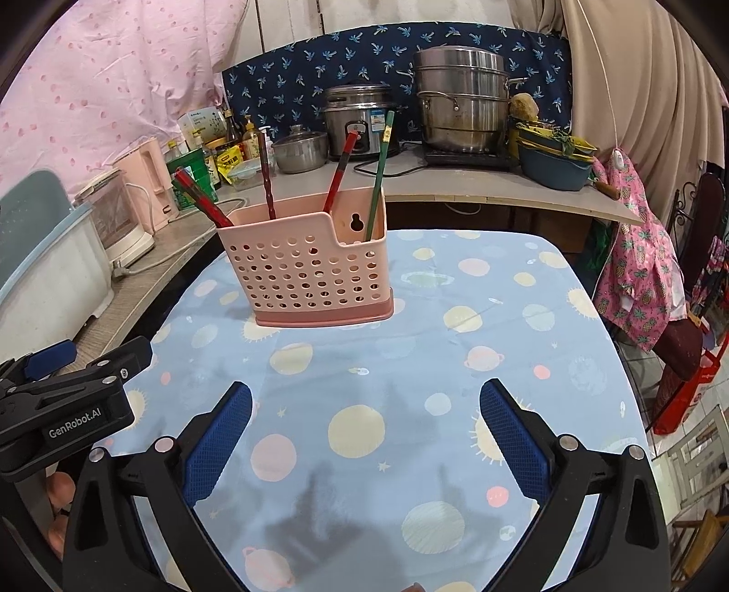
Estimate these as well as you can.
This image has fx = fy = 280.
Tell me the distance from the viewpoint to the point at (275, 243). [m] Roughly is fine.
0.28m

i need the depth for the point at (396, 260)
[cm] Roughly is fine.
44cm

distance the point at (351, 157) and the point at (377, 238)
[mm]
631mm

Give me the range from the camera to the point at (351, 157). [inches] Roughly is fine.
32in

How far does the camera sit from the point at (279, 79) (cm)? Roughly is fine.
85cm

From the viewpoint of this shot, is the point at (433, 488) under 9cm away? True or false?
false

